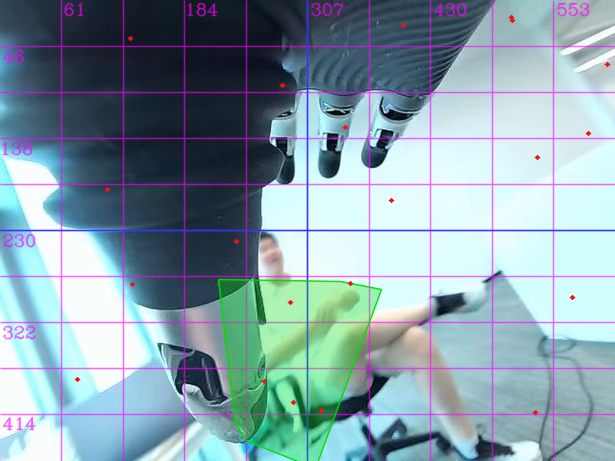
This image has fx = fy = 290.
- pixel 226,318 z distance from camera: 7.8 cm
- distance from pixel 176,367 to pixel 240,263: 3.6 cm
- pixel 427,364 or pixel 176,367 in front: pixel 176,367
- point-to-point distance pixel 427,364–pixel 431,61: 89.5 cm
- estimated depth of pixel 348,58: 7.2 cm
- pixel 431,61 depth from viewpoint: 7.8 cm
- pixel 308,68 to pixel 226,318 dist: 6.9 cm
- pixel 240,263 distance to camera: 7.1 cm
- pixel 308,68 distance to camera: 7.6 cm
